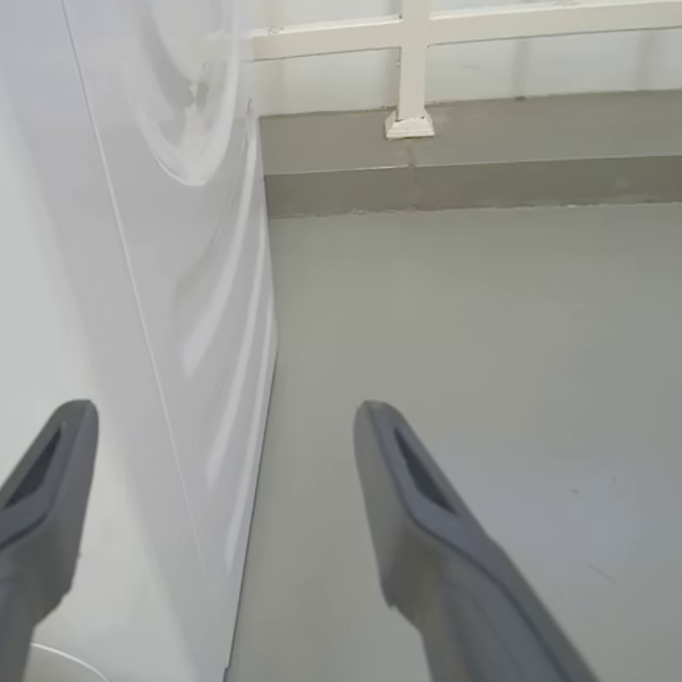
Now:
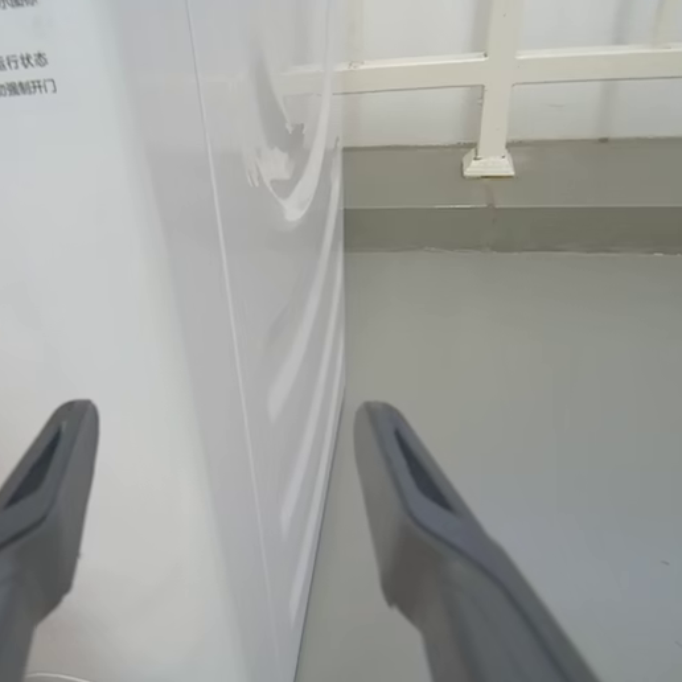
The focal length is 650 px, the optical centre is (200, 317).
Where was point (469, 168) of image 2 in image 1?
[391, 130]
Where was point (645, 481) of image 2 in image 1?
[560, 418]
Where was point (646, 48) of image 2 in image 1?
[554, 6]
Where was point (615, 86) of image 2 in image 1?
[527, 45]
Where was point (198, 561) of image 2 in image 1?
[115, 509]
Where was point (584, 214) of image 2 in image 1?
[501, 170]
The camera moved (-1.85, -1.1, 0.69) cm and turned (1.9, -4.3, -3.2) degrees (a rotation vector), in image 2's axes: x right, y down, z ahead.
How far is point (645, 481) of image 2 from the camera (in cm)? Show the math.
Match in image 1: (560, 418)
Lens distortion: too large to triangulate
Depth by eye ≈ 55.3 cm
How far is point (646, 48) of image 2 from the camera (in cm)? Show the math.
Match in image 1: (554, 6)
Lens distortion: too large to triangulate
Depth by eye ≈ 80.4 cm
